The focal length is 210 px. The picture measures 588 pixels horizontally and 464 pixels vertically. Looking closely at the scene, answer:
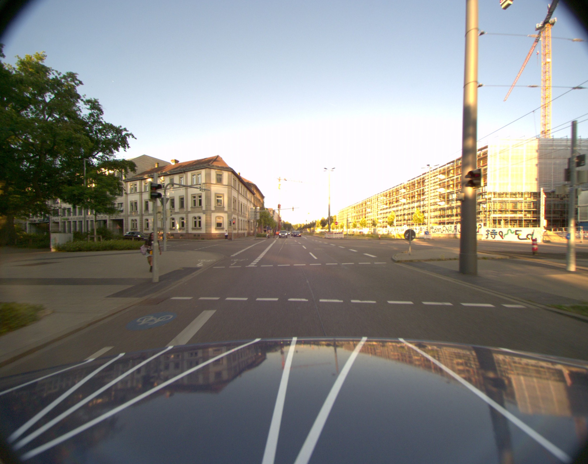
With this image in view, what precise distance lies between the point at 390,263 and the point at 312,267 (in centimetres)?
370

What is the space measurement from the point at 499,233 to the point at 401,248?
29701 millimetres

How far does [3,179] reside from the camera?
20.8 meters

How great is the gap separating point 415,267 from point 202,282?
8.26m

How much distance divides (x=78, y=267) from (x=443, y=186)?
73.2 metres

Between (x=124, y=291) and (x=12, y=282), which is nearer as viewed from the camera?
(x=124, y=291)

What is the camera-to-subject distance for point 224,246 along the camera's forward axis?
66.1ft

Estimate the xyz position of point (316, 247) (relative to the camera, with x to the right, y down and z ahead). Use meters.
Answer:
(1.90, 1.20, 18.51)

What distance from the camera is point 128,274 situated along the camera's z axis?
8.00m

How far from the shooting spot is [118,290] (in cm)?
602

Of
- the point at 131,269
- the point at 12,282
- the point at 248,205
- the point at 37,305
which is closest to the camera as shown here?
the point at 37,305

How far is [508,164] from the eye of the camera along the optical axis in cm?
4488

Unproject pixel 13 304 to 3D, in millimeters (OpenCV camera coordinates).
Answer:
(-6521, 1622, 4782)

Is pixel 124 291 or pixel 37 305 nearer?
pixel 37 305

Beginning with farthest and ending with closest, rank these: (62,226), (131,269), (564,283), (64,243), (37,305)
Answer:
(62,226) > (64,243) > (131,269) > (564,283) > (37,305)

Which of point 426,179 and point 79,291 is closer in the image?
point 79,291

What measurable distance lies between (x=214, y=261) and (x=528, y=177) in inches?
2596

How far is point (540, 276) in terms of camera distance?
6.36m

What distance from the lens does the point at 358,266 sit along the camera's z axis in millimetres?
8977

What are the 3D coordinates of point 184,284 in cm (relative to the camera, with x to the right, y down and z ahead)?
(-371, 168, 690)

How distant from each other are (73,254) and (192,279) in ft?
41.8

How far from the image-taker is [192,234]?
117ft

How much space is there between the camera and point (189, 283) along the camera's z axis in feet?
23.1
